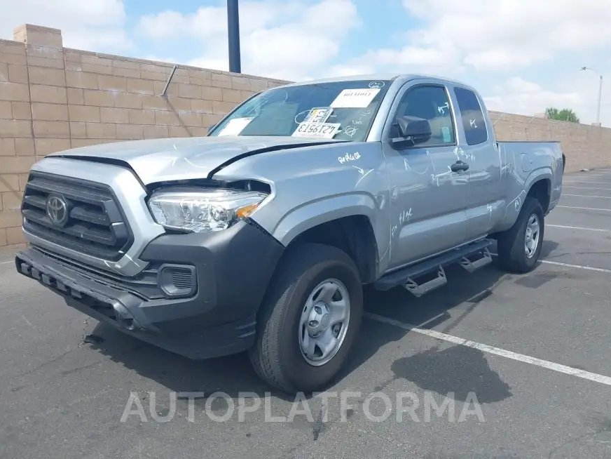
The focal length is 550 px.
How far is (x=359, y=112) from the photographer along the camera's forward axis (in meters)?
4.17

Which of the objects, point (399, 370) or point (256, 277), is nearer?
point (256, 277)

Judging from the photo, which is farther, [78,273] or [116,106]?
[116,106]

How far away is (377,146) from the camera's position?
3.87 m

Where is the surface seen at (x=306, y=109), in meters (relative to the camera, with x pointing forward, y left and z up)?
(4.48, -0.01, 0.99)

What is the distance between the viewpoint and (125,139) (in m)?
9.21

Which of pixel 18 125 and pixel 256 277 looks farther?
pixel 18 125

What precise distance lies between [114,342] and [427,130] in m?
2.86

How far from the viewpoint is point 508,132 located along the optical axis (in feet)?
76.6

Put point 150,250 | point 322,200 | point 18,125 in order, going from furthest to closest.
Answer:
1. point 18,125
2. point 322,200
3. point 150,250

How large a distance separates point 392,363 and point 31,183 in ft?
9.09

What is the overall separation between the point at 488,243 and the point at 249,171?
11.8ft

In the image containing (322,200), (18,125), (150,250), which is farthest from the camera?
(18,125)

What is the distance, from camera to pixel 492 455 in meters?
2.82

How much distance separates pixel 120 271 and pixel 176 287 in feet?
1.18

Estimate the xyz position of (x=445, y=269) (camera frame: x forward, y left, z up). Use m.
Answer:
(6.74, -1.73, -0.50)

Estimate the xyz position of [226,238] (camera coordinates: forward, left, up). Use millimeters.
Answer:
(2756, 398, -44)

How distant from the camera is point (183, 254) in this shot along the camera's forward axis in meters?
2.74

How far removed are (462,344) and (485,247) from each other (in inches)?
63.9

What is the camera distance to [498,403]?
11.0 feet

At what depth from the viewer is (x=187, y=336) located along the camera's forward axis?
2.92 meters

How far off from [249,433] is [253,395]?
42 centimetres

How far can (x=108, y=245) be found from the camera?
297 centimetres
